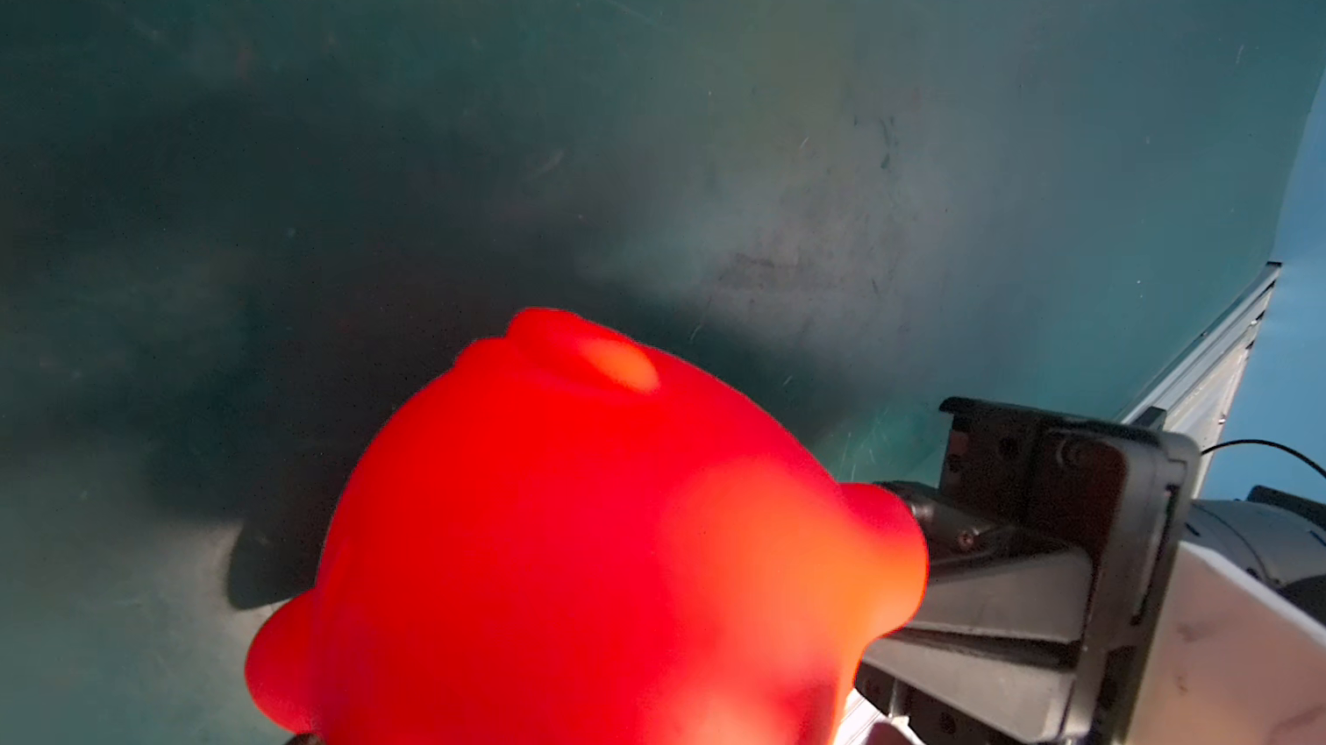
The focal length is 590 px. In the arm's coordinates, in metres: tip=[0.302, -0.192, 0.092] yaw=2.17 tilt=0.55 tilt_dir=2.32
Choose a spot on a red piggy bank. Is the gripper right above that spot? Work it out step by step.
Red piggy bank: at (564, 655)
Going straight down, the gripper lands at: (594, 713)
Gap right in the picture ~ -0.005 m
Gap up in the picture ~ 0.016 m
Picture right, in the arm's axes = (cos(yaw), sin(yaw)) = (cos(2.17), sin(2.17)) = (-0.564, 0.826)
Picture up, in the arm's axes = (-sin(yaw), cos(yaw)) = (-0.826, -0.564)
Move = gap right * picture right + gap up * picture up = -0.005 * (-0.564, 0.826) + 0.016 * (-0.826, -0.564) = (-0.010, -0.013) m
Goal = tip + move = (0.302, -0.192) + (-0.010, -0.013) = (0.292, -0.205) m
Length of the move = sqrt((-0.010)**2 + (-0.013)**2) = 0.016 m
Lined up (within 0.02 m)? 0.016 < 0.02, so yes
